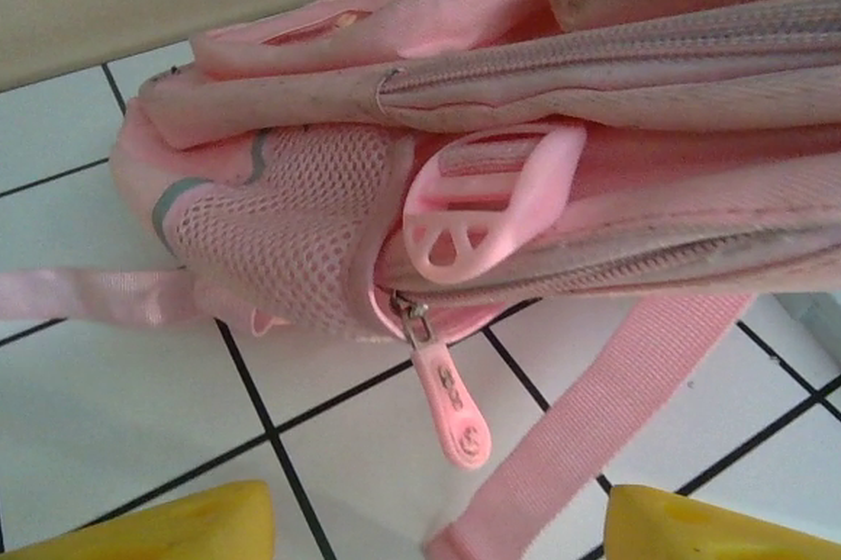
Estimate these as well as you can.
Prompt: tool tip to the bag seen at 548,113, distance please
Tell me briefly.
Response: 8 cm from the fingertips.

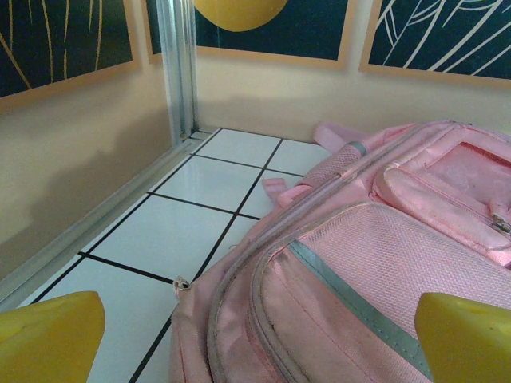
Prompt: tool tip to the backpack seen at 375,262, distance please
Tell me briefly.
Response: 12 cm from the fingertips.

